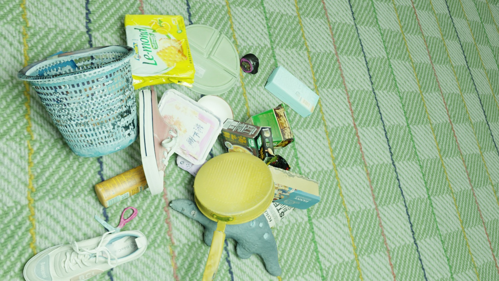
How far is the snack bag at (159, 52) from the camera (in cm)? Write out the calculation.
Opposite edges: (159, 14), (159, 84)
Real size ≈ 18.0 cm
Size in pixels = 84 - 14 = 70 px
Focal length ≈ 360 px
Depth = focal length · real size / size in pixels = 360 · 18.0 / 70 = 92.6 cm
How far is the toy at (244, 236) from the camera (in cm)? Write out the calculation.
Opposite edges: (169, 202), (278, 252)
Real size ≈ 30.3 cm
Size in pixels = √((278 - 169)² + (252 - 202)²) = 120 px
Depth = focal length · real size / size in pixels = 360 · 30.3 / 120 = 90.9 cm
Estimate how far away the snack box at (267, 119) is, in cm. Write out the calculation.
Opposite edges: (245, 122), (283, 105)
Real size ≈ 11.9 cm
Size in pixels = √((283 - 245)² + (122 - 105)²) = 42 px
Depth = focal length · real size / size in pixels = 360 · 11.9 / 42 = 102.0 cm
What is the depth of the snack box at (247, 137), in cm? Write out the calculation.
Opposite edges: (221, 135), (273, 145)
Real size ≈ 13.9 cm
Size in pixels = √((273 - 221)² + (145 - 135)²) = 53 px
Depth = focal length · real size / size in pixels = 360 · 13.9 / 53 = 94.4 cm
